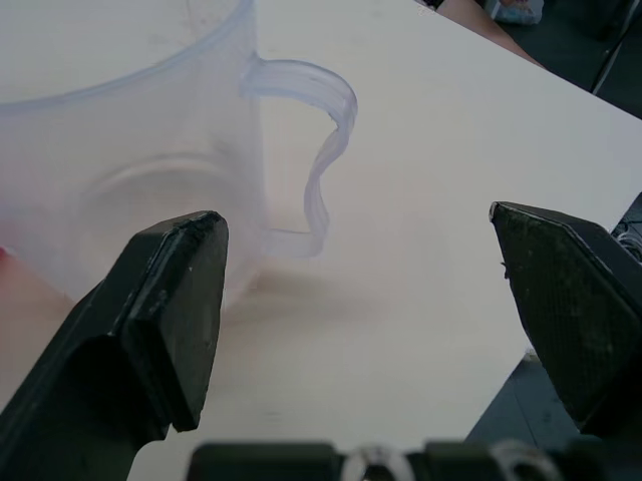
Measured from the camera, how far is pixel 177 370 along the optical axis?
0.062m

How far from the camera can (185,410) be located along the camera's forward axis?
0.066 metres

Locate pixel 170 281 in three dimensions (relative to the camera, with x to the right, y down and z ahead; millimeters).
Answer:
(-24, 7, 62)

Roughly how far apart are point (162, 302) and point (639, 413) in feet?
0.240

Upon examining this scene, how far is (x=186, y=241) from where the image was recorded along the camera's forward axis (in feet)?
0.234

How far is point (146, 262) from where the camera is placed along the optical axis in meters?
0.063

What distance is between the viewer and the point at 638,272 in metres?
0.061

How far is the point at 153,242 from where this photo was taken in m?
0.068

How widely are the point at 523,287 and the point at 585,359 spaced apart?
2.1 centimetres

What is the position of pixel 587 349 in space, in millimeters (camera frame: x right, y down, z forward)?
(44, 19, 65)

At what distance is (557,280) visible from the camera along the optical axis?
0.234 ft

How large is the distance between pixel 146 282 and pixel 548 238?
7.2 centimetres

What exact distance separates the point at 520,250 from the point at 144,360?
7.6cm

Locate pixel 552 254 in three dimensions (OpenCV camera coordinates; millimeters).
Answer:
(43, 3, 72)

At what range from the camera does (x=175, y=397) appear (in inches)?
2.51

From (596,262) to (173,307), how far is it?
0.223ft

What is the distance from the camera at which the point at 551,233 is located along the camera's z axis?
7.3 centimetres
